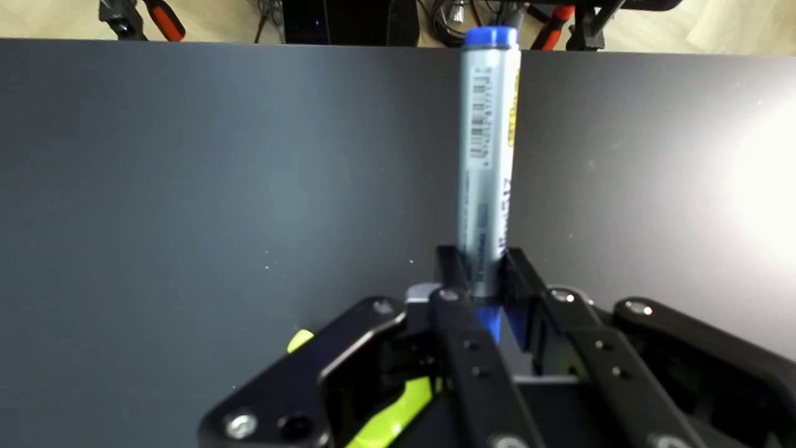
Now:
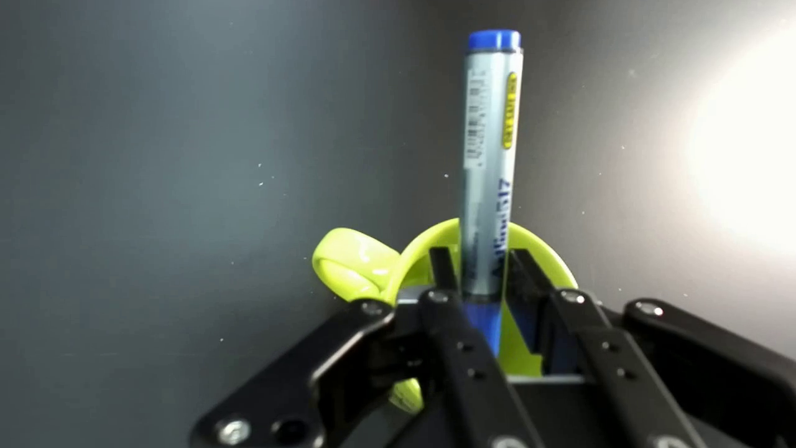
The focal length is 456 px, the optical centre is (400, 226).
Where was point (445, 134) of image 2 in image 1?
[414, 224]
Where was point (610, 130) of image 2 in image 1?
[560, 220]
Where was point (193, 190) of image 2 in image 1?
[217, 271]
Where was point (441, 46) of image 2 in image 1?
[420, 144]
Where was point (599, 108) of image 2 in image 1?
[554, 199]
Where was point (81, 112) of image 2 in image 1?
[141, 209]
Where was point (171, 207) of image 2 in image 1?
[201, 285]
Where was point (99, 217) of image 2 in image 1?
[153, 291]
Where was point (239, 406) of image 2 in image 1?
on the gripper
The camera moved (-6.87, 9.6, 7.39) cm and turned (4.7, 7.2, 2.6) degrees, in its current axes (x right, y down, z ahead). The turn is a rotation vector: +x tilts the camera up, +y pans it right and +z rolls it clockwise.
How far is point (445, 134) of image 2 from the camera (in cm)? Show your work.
Same point in image 1: (414, 224)
Lens distortion: small
Corrected for the turn = (414, 224) rotated by (-4.7, -7.2, -2.6) degrees = (357, 262)
Disparity in y = 262 − 134 = 128 px
Pixels from centre = 262 − 226 = 36 px
Depth = (focal length × move down − pixels from centre × move ahead) / disparity = (456 × 9.6 − 36 × 7.39) / 128 = (4377.6 − 266.04) / 128 = 4111.56 / 128 = 32.1 cm
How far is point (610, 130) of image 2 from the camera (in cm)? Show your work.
Same point in image 1: (560, 220)
Lens distortion: small
Corrected for the turn = (560, 220) rotated by (-4.7, -7.2, -2.6) degrees = (499, 251)
Disparity in y = 251 − 130 = 121 px
Pixels from centre = 251 − 226 = 25 px
Depth = (focal length × move down − pixels from centre × move ahead) / disparity = (456 × 9.6 − 25 × 7.39) / 121 = (4377.6 − 184.75) / 121 = 4192.85 / 121 = 34.7 cm
